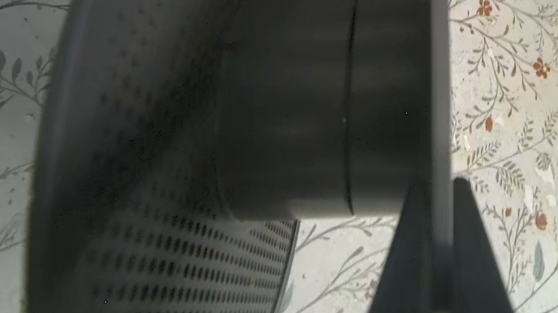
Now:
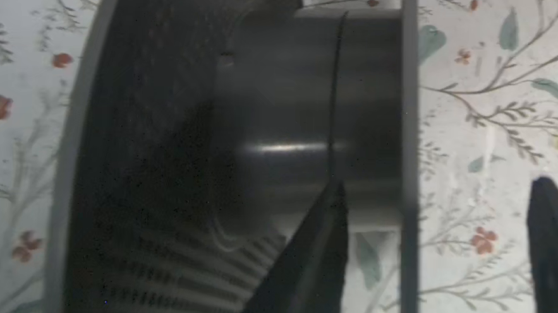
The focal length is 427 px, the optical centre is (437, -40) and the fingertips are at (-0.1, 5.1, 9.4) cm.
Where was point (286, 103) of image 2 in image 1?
[299, 83]
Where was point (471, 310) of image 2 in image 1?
[368, 236]
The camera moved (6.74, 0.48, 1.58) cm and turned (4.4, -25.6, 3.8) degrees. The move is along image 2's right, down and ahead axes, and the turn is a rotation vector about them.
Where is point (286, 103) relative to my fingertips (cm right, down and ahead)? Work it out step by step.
Match in image 1: (299, 83)
Lens distortion: small
With the camera's turn undone = (299, 83) rotated by (-4.4, 25.6, -3.8) degrees = (503, 117)
Disparity in x = 503 - 286 = 217 px
Pixels from centre = 503 - 437 = 66 px
Depth = (focal length · move right - pixels from centre · move ahead) / disparity = (427 · 6.74 - 66 · 1.58) / 217 = (2877.98 - 104.28) / 217 = 2773.7 / 217 = 12.8 cm
Right of the camera ≈ -4.5 cm
Down from the camera ≈ 4.0 cm
From the fingertips = (right, down, depth) - fingertips = (-4.5, 4.0, 12.8) - (-0.1, 5.1, 9.4) = (-4.4, -1.1, 3.4) cm
Between the fingers? no
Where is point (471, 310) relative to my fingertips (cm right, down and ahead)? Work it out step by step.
Match in image 1: (368, 236)
Lens distortion: small
With the camera's turn undone = (368, 236) rotated by (-4.4, 25.6, -3.8) degrees = (586, 295)
Disparity in x = 586 - 471 = 115 px
Pixels from centre = 586 - 437 = 149 px
Depth = (focal length · move right - pixels from centre · move ahead) / disparity = (427 · 6.74 - 149 · 1.58) / 115 = (2877.98 - 235.42) / 115 = 2642.56 / 115 = 23.0 cm
Right of the camera ≈ 1.8 cm
Down from the camera ≈ 17.7 cm
From the fingertips = (right, down, depth) - fingertips = (1.8, 17.7, 23.0) - (-0.1, 5.1, 9.4) = (1.9, 12.6, 13.6) cm
Between the fingers? no
